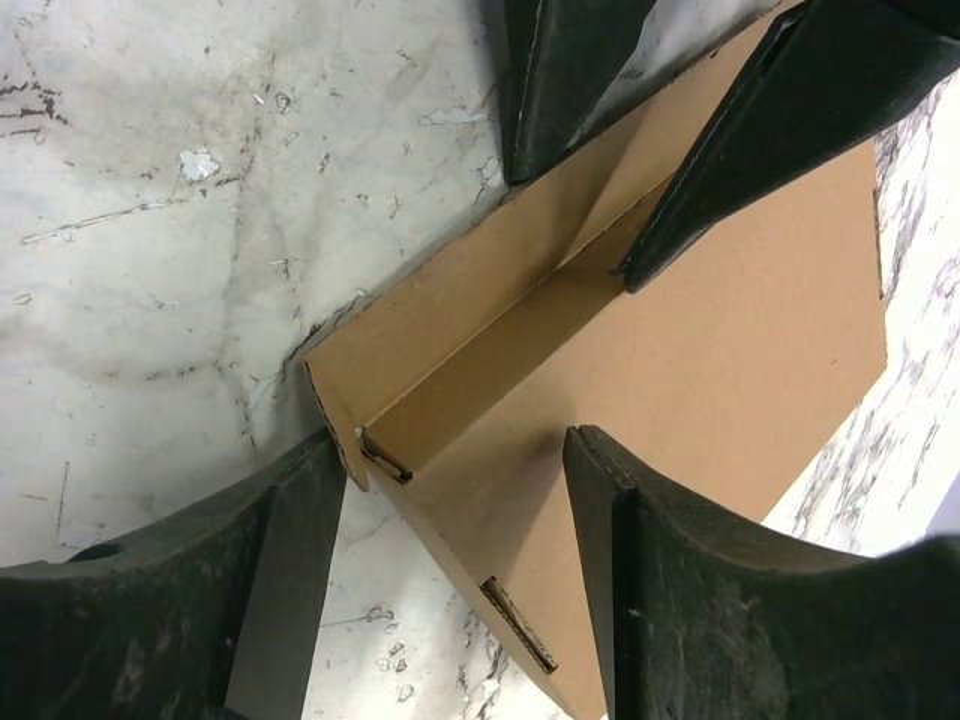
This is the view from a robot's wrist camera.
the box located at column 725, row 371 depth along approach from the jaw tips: 3.4cm
